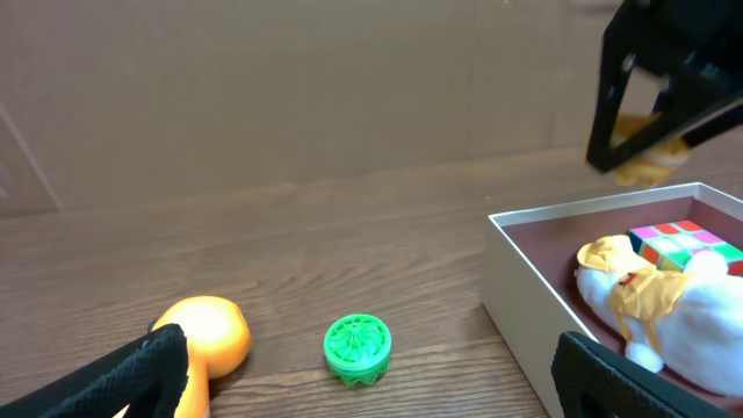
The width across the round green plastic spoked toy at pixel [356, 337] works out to 1.9 inches.
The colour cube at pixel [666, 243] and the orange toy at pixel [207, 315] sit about 14.3 inches from each other.
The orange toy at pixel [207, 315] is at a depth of 10.8 inches.
